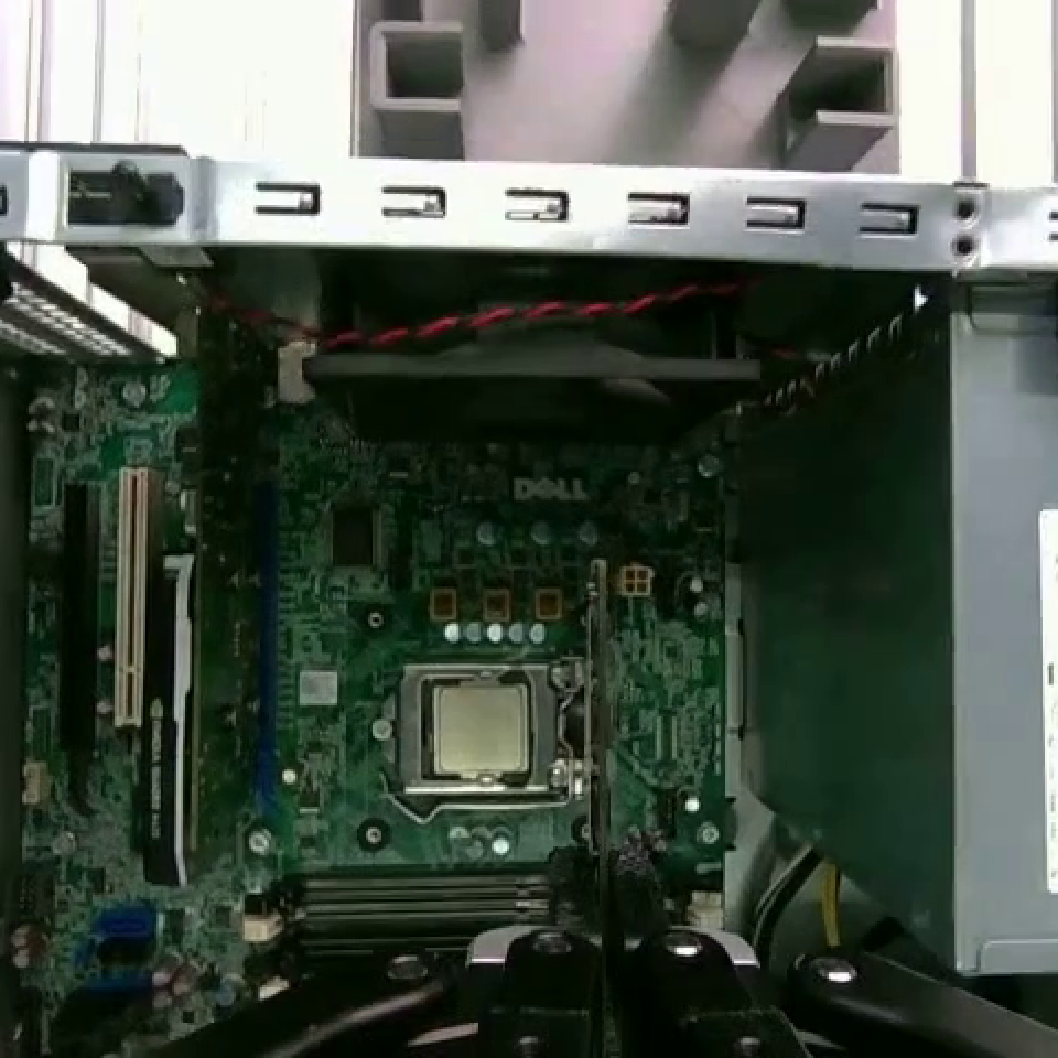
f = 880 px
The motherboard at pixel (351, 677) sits 30.7 centimeters from the camera.
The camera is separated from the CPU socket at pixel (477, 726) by 30.4 centimeters.
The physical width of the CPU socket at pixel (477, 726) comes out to 5.5 centimeters.
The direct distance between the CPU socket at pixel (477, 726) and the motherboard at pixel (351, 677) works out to 4.7 centimeters.
